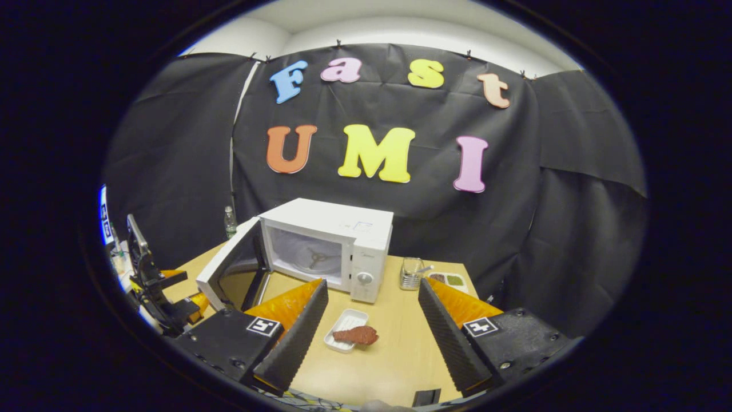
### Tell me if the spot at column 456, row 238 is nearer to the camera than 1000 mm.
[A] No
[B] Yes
[B]

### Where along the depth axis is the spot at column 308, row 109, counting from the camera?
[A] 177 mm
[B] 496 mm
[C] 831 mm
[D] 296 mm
[C]

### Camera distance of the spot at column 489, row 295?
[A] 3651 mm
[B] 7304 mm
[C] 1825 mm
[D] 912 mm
[D]

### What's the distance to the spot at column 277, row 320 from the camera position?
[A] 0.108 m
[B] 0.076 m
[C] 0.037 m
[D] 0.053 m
[B]

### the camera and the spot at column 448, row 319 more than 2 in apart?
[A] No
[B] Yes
[B]

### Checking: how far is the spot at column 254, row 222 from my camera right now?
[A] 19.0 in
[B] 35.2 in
[A]

